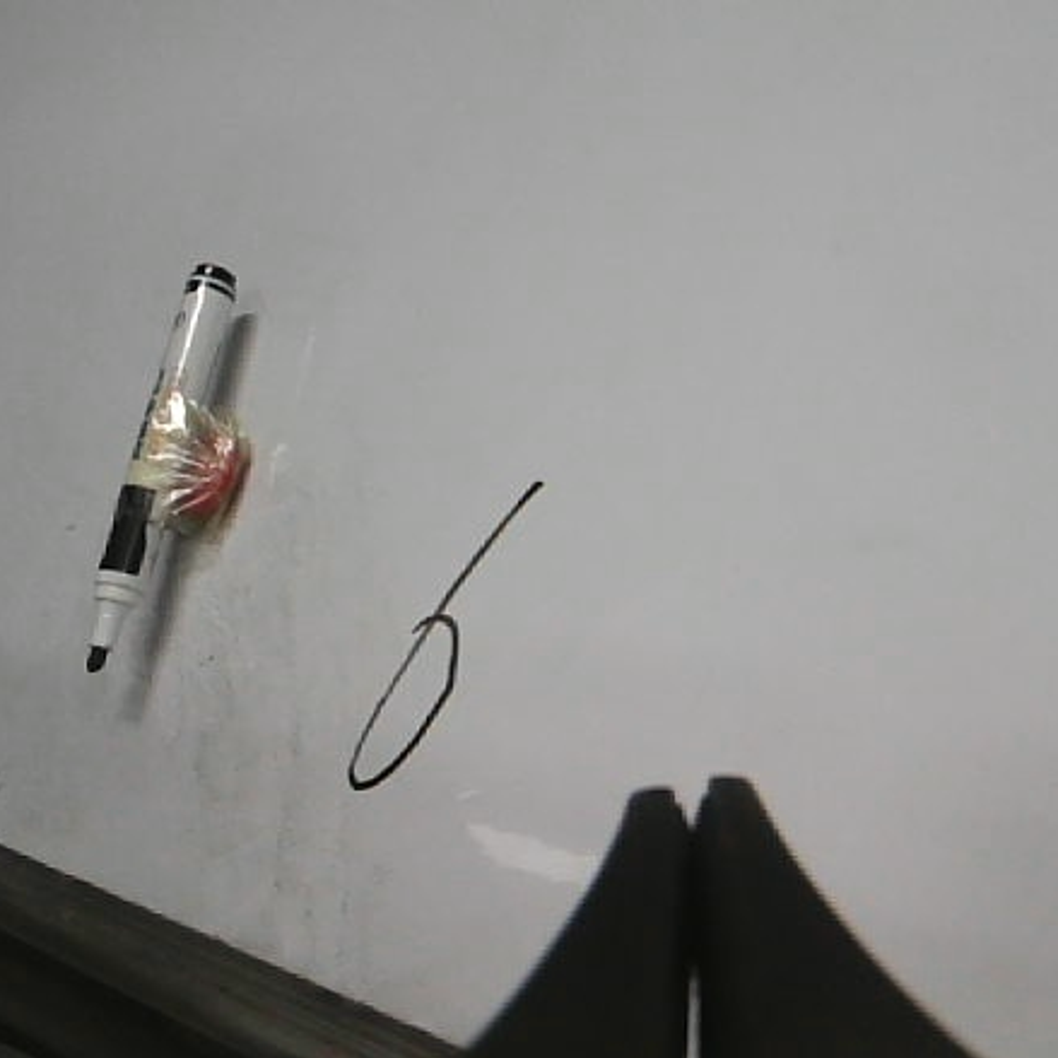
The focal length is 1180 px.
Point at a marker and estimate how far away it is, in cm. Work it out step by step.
Position in the image: (203, 314)
Opposite edges: (90, 671), (218, 266)
Size in pixels = √((218 − 90)² + (671 − 266)²) = 425 px
Physical size ≈ 14.1 cm
Distance = focal length × physical size ÷ size in pixels = 1180 × 14.1 ÷ 425 = 39.1 cm
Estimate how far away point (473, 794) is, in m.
0.300
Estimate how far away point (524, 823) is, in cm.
28.9
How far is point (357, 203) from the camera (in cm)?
41.2
